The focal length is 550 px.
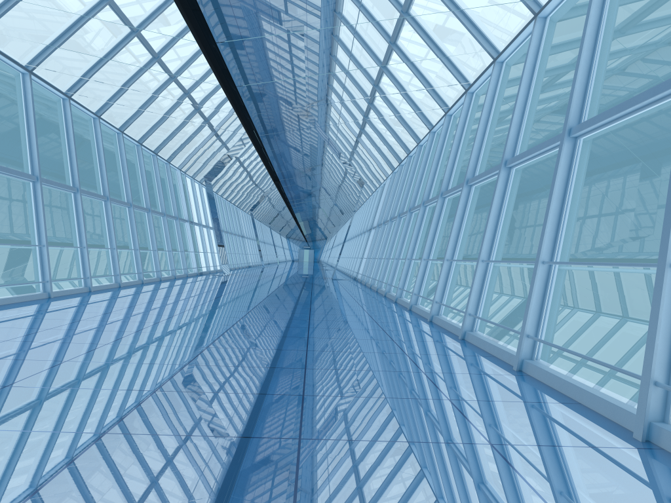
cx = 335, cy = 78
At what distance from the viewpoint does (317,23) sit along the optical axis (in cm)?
726

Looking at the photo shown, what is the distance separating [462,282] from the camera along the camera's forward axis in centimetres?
2058

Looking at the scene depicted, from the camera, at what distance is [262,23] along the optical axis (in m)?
6.98

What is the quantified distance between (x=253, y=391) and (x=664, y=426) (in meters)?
2.54

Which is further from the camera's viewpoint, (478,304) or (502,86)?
(502,86)

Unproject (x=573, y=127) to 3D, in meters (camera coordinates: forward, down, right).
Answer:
(5.64, 0.50, 2.42)

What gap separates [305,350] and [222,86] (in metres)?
4.82

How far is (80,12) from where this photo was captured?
7.27 m

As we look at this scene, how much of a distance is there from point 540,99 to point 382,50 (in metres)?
28.2

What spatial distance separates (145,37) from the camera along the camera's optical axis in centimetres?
762

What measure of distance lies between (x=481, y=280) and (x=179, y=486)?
218 inches

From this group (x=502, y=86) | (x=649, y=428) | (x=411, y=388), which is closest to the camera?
(x=649, y=428)

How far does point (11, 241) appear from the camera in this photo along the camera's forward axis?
100 feet

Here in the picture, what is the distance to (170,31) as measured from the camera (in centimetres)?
714

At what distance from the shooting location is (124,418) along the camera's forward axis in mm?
3144

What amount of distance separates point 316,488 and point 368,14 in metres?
5.58

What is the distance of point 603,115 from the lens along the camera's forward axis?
5.04 metres

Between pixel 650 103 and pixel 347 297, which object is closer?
pixel 650 103

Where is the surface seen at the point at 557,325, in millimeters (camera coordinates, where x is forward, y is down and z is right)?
(26919, 11997, 10762)

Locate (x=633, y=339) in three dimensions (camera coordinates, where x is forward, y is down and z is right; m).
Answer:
(31.27, 14.71, 16.82)

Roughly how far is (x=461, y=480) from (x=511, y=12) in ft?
21.3

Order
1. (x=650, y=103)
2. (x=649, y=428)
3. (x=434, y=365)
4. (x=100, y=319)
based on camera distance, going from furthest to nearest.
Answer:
(x=100, y=319) → (x=434, y=365) → (x=650, y=103) → (x=649, y=428)
